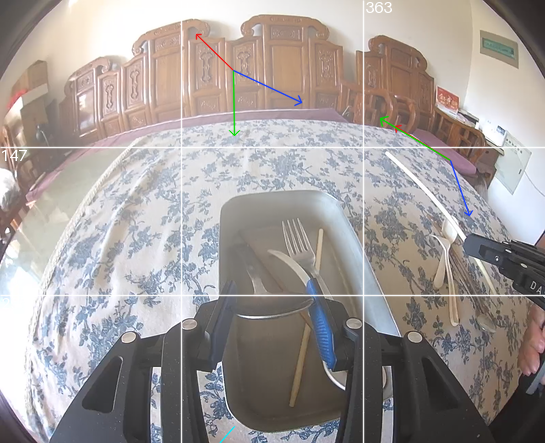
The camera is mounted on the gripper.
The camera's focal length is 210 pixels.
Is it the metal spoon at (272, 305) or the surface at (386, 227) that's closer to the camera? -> the metal spoon at (272, 305)
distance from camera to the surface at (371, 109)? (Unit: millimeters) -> about 758 mm
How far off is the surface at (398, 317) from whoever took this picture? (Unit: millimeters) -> about 175 mm
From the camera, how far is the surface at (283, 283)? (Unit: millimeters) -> about 207 mm
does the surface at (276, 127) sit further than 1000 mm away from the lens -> no
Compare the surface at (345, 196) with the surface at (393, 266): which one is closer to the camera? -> the surface at (393, 266)
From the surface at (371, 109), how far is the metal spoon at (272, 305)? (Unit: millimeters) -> about 993 mm
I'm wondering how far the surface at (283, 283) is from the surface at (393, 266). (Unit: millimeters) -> about 135 mm
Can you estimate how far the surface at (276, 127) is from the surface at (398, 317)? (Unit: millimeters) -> about 518 mm
